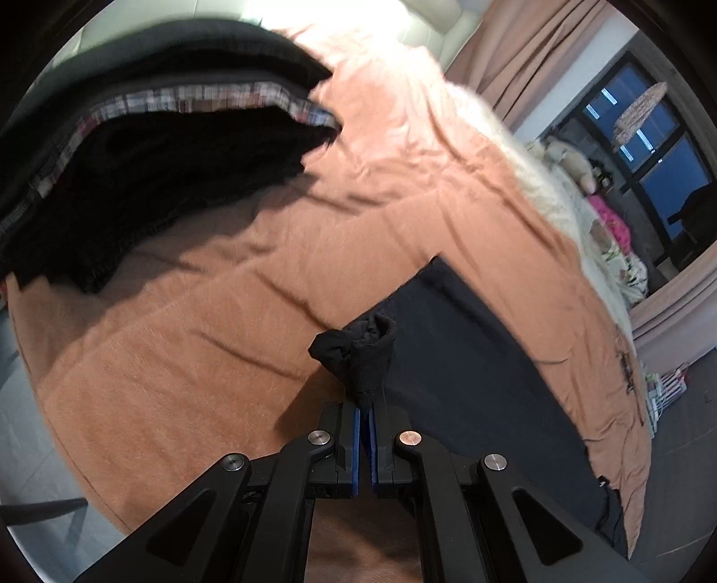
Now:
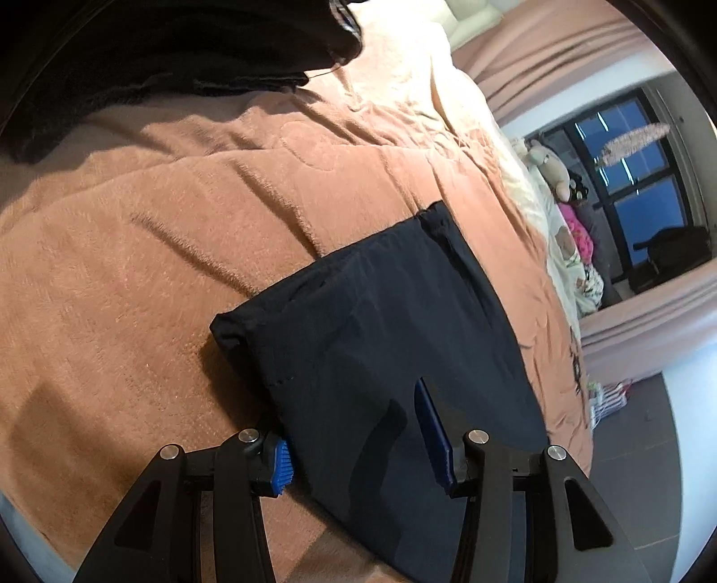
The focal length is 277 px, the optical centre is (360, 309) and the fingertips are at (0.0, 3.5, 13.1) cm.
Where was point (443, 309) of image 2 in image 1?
[447, 354]
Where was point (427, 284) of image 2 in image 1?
[430, 336]
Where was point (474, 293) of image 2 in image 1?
[482, 332]
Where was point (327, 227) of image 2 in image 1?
[338, 308]
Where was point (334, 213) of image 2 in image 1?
[344, 292]
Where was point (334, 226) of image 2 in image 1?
[345, 305]
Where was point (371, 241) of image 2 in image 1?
[378, 310]
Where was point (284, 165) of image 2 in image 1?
[297, 261]
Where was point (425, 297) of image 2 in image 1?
[427, 348]
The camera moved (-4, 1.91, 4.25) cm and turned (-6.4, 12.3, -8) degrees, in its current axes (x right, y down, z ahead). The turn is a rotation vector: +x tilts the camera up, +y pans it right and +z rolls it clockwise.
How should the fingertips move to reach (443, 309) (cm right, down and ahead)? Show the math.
Same point in image 1: (447, 354)
Lens distortion: small
Without the rotation = (447, 354) rotated by (6.4, -12.3, 8) degrees = (380, 328)
Shift in x = 380 − 443 = -63 px
Pixels from centre = 380 − 360 = 20 px
Depth = (focal length × move right − pixels from centre × move ahead) ÷ shift = (277 × (-4) − 20 × 4.25) ÷ (-63) = (-1108 − 85) ÷ (-63) = -1193 ÷ (-63) = 18.9 cm
Right of the camera ≈ 5.9 cm
Down from the camera ≈ 0.0 cm
Offset = (right, down, depth) − fingertips = (5.9, 0.0, 18.9) − (0.0, 3.5, 13.1) = (5.9, -3.5, 5.8) cm
Is that point where the fingertips would close? no
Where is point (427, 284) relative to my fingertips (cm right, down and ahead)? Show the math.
Same point in image 1: (430, 336)
Lens distortion: small
Without the rotation = (430, 336) rotated by (6.4, -12.3, 8) degrees = (367, 310)
Shift in x = 367 − 427 = -60 px
Pixels from centre = 367 − 360 = 7 px
Depth = (focal length × move right − pixels from centre × move ahead) ÷ shift = (277 × (-4) − 7 × 4.25) ÷ (-60) = (-1108 − 29.75) ÷ (-60) = -1137.75 ÷ (-60) = 19.0 cm
Right of the camera = (x − centre x) × depth ÷ focal length = (427 − 360) × 19.0 ÷ 277 = 4.6 cm
Down from the camera = (y − centre y) × depth ÷ focal length = (284 − 309) × 19.0 ÷ 277 = -1.7 cm
Offset = (right, down, depth) − fingertips = (4.6, -1.7, 19.0) − (0.0, 3.5, 13.1) = (4.6, -5.2, 5.9) cm
Is that point where the fingertips would close? no
